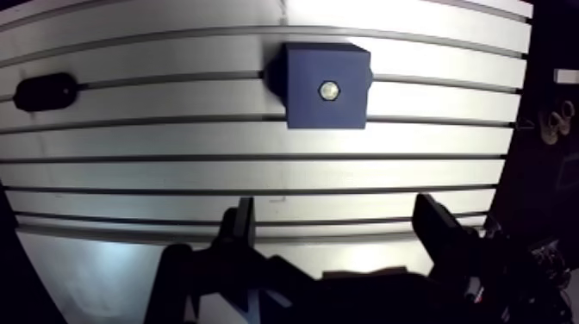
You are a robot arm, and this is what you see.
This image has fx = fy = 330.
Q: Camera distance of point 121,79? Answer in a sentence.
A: The camera depth at point 121,79 is 35.3 cm.
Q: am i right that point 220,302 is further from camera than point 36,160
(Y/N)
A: Y
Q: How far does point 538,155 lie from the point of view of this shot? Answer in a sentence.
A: Judging by eye, point 538,155 is 147.1 cm from the camera.
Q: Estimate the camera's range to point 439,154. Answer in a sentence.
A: From where the picture was taken, point 439,154 is about 40.3 cm away.
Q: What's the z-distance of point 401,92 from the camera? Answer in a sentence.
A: The depth of point 401,92 is 36.0 cm.
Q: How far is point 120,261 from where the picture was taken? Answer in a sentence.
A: The camera sees point 120,261 at a depth of 46.0 cm.
